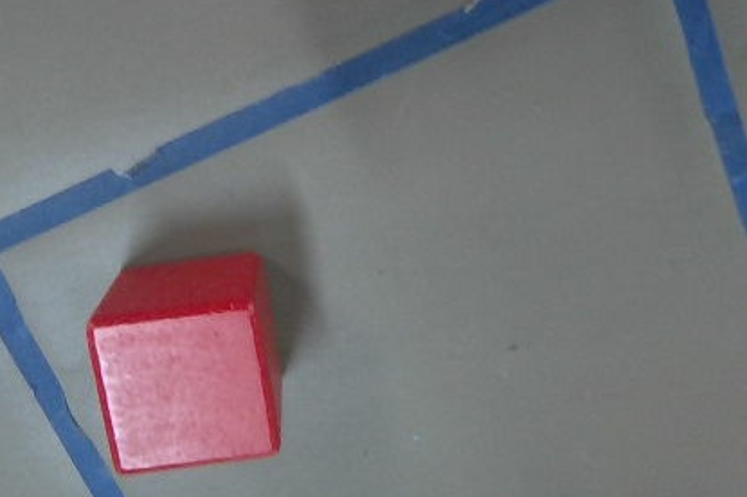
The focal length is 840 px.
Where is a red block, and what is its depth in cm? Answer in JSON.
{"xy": [182, 353], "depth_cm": 23.5}
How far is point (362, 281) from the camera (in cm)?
28.1
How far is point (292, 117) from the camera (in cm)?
26.6
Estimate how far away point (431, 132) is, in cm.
26.8
